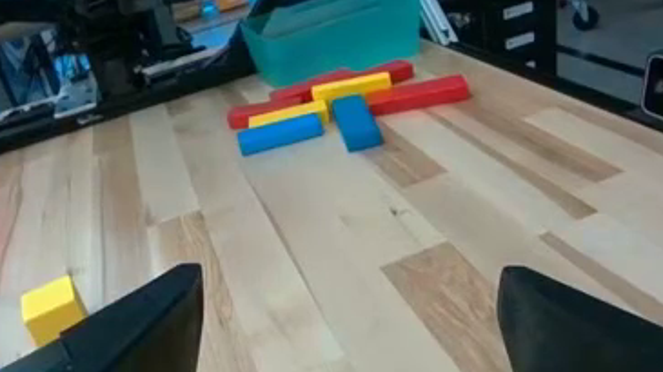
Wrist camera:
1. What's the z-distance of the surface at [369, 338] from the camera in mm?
Around 276 mm
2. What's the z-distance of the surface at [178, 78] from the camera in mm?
Around 646 mm
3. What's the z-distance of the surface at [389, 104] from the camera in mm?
Around 463 mm
